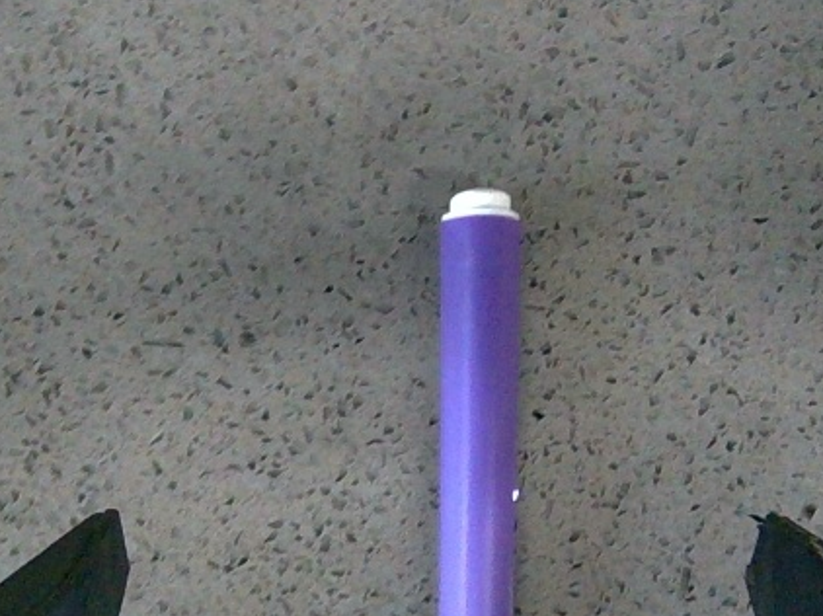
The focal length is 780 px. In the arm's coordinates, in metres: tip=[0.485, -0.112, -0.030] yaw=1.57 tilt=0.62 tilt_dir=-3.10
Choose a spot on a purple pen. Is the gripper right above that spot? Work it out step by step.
Purple pen: at (482, 232)
Going straight down, the gripper lands at: (407, 511)
Error right in the image ~ 0.014 m
Error up in the image ~ 0.056 m
Image right, in the arm's axes = (cos(yaw), sin(yaw)) = (cos(1.57), sin(1.57)) = (0.001, 1.000)
Image up, in the arm's axes = (-sin(yaw), cos(yaw)) = (-1.000, 0.001)
Move = error right * image right + error up * image up = 0.014 * (0.001, 1.000) + 0.056 * (-1.000, 0.001) = (-0.056, 0.014) m
Target = tip + move = (0.485, -0.112) + (-0.056, 0.014) = (0.429, -0.098) m
Length of the move = sqrt((-0.056)**2 + 0.014**2) = 0.058 m
Lined up (within 0.02 m)? 0.058 >= 0.02, so no
